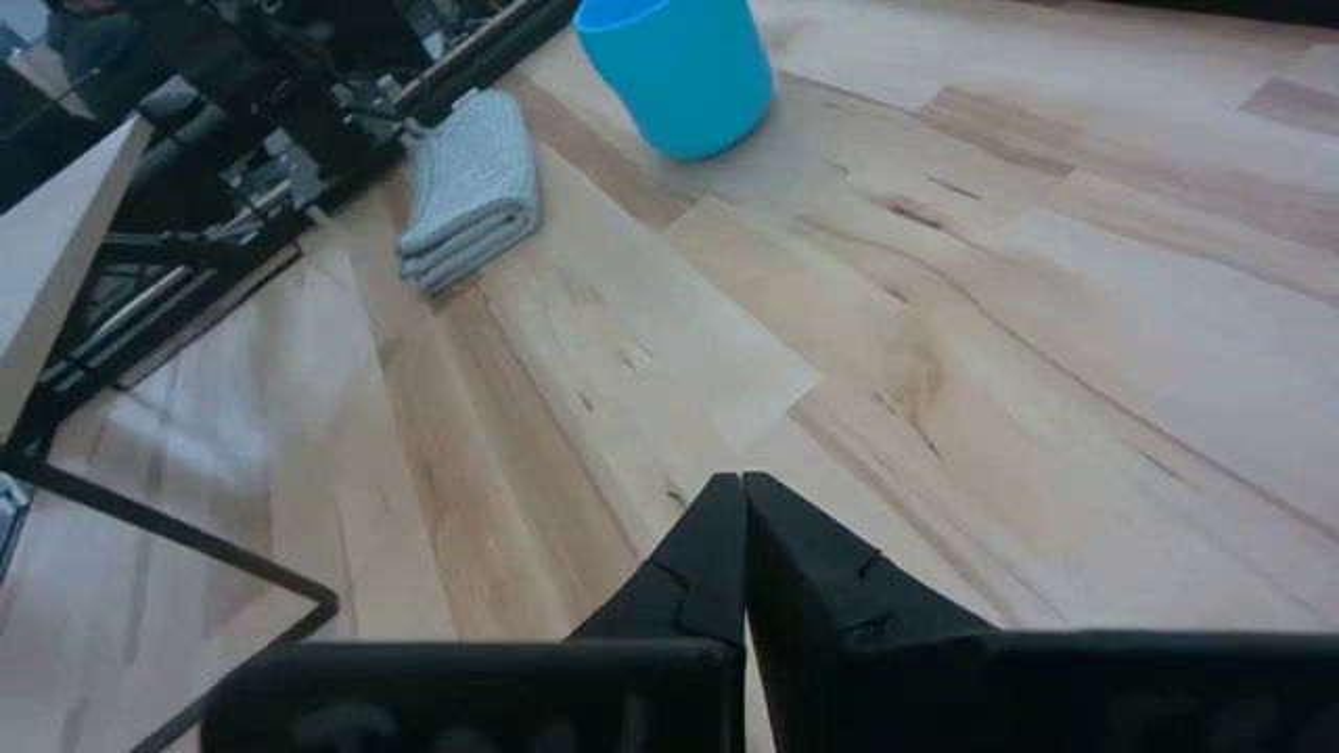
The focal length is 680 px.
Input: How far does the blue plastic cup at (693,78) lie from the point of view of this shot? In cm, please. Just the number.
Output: 34.7
